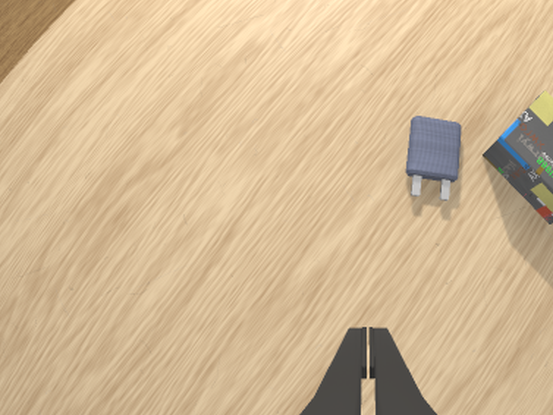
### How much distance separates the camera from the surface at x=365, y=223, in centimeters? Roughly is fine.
34 cm

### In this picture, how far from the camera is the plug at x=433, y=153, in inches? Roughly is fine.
13 in

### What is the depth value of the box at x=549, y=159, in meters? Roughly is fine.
0.29 m

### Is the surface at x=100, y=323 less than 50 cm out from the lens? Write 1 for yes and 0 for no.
1

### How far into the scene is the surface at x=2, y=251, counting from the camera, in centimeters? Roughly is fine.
36 cm

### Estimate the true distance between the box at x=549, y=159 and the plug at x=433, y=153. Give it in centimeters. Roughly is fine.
9 cm

